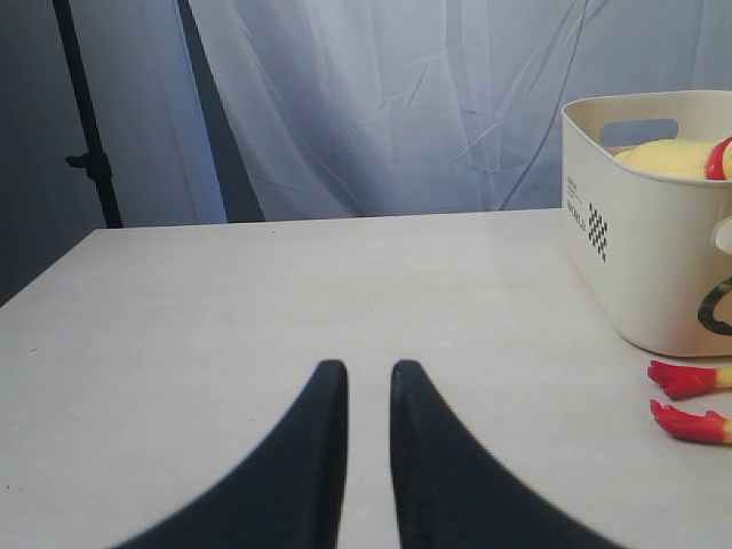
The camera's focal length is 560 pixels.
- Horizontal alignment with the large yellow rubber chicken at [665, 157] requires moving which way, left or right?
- right
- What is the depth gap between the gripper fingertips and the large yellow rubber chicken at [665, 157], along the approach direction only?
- 32.1 centimeters
